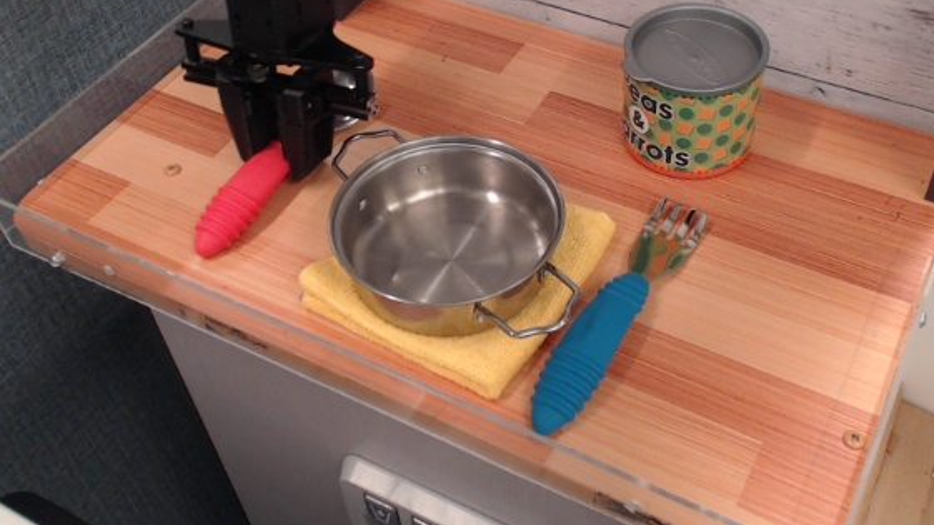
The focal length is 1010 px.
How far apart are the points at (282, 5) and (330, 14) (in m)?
0.043
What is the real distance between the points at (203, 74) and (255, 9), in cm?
5.9
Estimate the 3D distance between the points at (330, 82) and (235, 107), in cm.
4.7
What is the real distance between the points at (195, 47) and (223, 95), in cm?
3.0
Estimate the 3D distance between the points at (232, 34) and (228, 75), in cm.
2.2
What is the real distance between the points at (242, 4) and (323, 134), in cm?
7.9
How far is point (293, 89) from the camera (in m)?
0.463
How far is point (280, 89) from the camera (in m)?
0.475
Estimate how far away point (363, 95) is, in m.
0.464
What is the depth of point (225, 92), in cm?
47.6
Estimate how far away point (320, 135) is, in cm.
49.6
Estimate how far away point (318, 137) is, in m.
0.495
